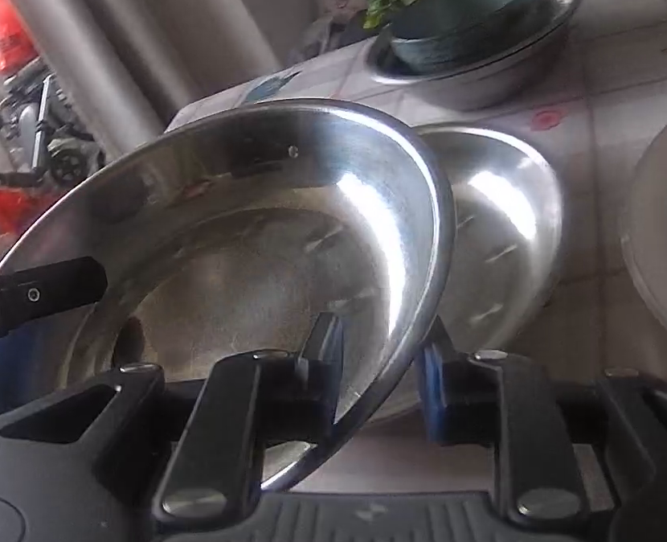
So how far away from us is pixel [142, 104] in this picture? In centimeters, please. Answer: 165.0 centimeters
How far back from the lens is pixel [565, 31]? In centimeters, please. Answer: 35.9 centimeters
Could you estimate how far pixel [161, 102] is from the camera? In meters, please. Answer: 1.718 meters
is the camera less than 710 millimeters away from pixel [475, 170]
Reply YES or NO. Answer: YES
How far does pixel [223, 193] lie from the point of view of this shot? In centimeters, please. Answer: 23.1 centimeters
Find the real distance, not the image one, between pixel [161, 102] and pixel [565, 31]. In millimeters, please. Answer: 1558 millimeters
